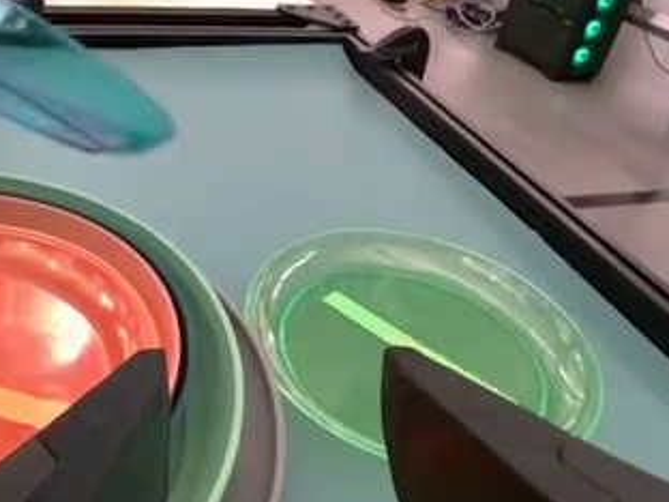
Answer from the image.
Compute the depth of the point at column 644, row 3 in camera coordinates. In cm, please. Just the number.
372.7
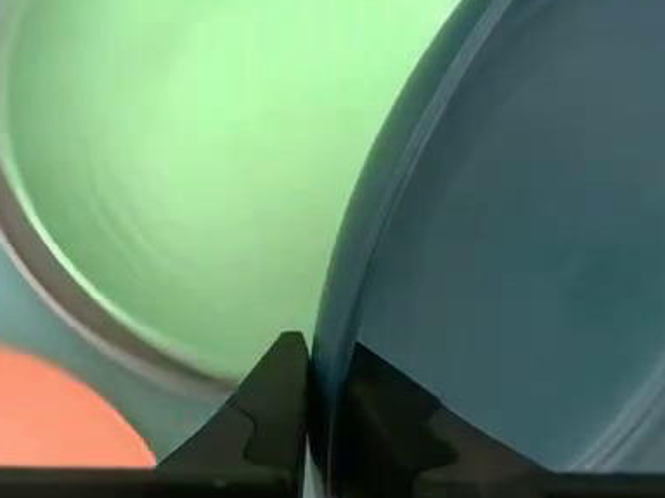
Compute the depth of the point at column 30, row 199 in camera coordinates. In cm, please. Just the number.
20.9
